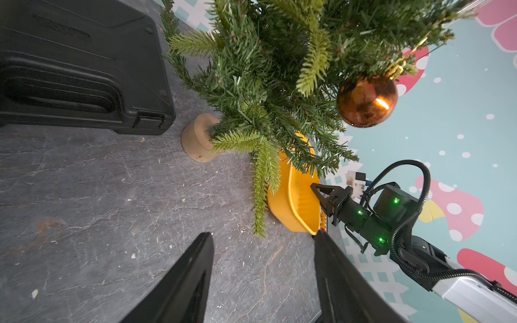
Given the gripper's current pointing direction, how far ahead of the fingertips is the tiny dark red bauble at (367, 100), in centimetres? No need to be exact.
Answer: Something like 9 cm.
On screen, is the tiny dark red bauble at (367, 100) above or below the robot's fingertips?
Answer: The tiny dark red bauble at (367, 100) appears above the robot's fingertips in the picture.
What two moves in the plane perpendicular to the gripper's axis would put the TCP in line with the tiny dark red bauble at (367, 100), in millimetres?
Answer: Move the gripper 88 mm to the right and 60 mm up.
